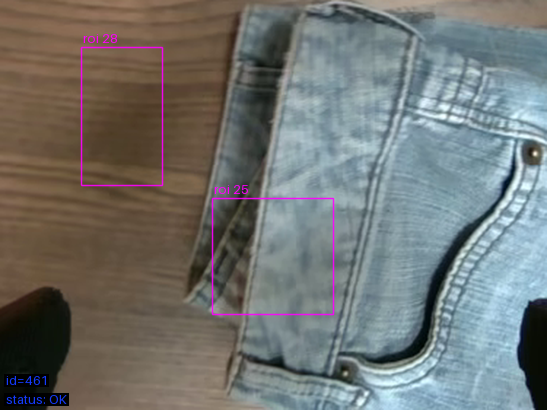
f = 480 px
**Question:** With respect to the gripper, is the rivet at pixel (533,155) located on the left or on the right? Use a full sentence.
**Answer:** In the photo, the rivet at pixel (533,155) is found to the right of the gripper.

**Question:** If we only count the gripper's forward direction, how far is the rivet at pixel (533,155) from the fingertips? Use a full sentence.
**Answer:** The along-axis distance from the fingertips to the rivet at pixel (533,155) works out to 5.2 inches.

